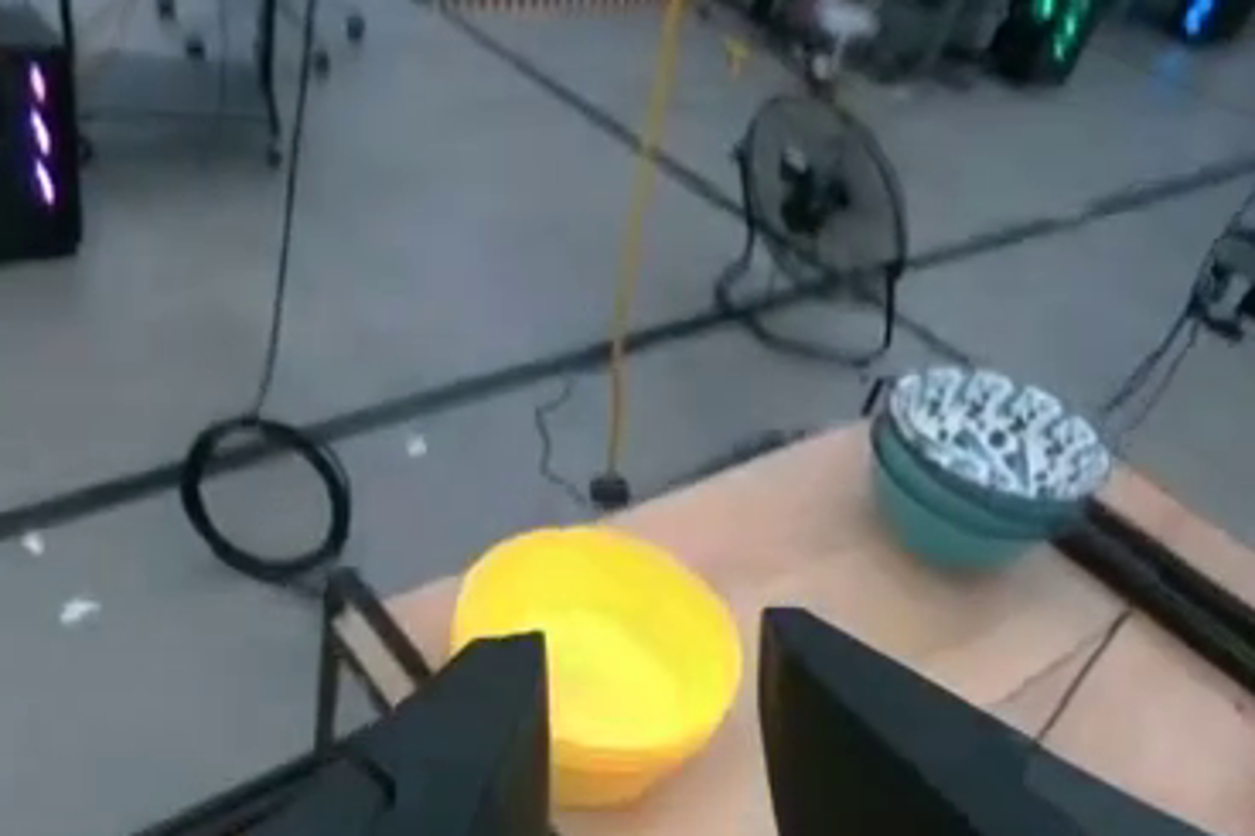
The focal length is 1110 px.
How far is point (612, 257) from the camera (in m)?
2.741
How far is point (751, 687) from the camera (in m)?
0.544
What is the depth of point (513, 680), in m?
0.088
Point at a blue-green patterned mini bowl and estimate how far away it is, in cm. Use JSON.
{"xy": [983, 462], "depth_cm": 57.4}
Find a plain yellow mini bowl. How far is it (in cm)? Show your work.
Position in the image: (601, 660)
Opposite edges: (524, 533), (683, 767)
Span in pixels = √((683 - 524)² + (767 - 533)²) = 283 px
Actual span ≈ 12.3 cm
Distance = focal length × actual span / span in pixels = 1110 × 12.3 / 283 = 48.2 cm
